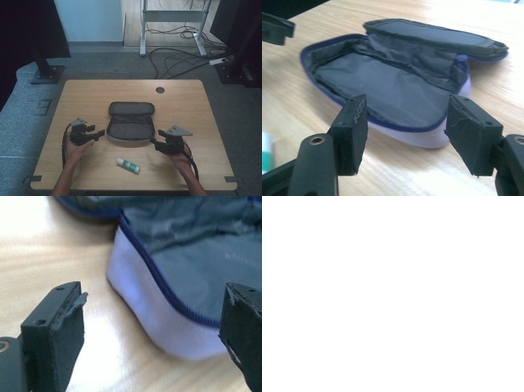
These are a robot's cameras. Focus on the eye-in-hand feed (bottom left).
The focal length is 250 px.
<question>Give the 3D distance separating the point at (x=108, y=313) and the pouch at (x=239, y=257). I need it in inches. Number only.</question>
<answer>5.8</answer>
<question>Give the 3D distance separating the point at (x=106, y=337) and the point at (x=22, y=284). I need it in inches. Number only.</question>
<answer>2.6</answer>
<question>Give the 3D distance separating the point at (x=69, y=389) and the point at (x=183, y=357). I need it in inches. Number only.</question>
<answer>3.0</answer>
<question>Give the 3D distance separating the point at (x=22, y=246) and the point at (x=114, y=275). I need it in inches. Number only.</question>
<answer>2.8</answer>
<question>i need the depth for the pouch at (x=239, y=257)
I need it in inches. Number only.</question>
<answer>9.4</answer>
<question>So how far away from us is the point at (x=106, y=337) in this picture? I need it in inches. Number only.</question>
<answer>6.3</answer>
